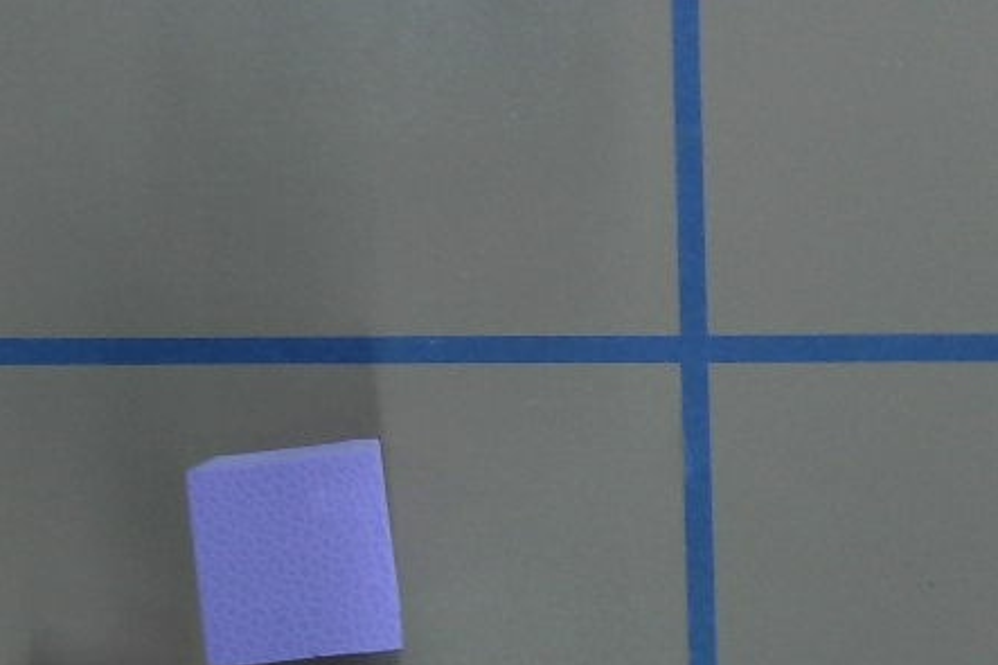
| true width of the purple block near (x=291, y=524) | 61 millimetres |
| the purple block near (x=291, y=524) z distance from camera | 322 millimetres |
